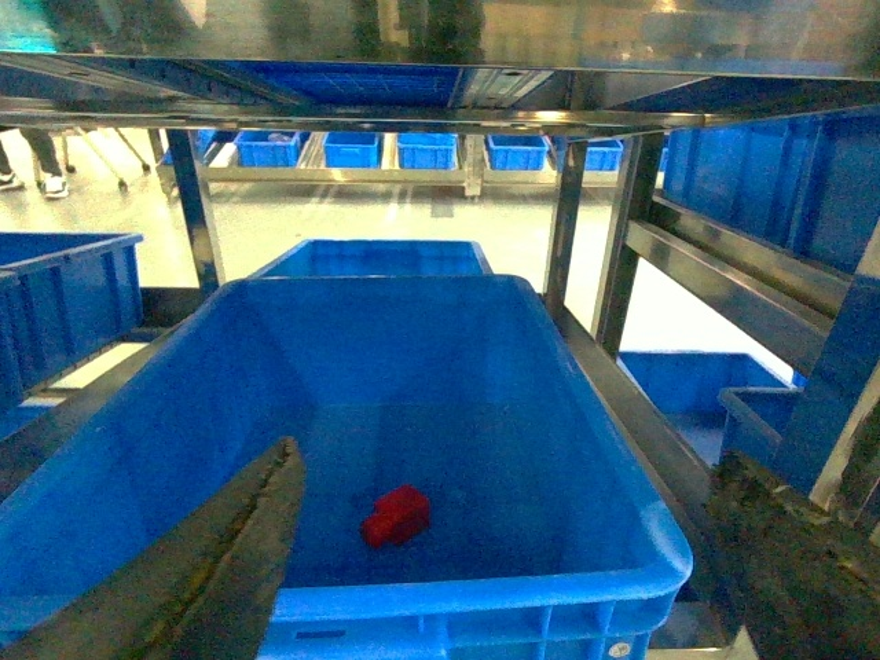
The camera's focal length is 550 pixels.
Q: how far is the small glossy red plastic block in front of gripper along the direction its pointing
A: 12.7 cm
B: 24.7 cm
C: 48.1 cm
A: B
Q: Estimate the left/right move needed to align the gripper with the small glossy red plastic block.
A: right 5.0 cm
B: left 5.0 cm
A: B
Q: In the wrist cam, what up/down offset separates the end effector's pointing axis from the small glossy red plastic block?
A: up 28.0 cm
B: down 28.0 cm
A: B
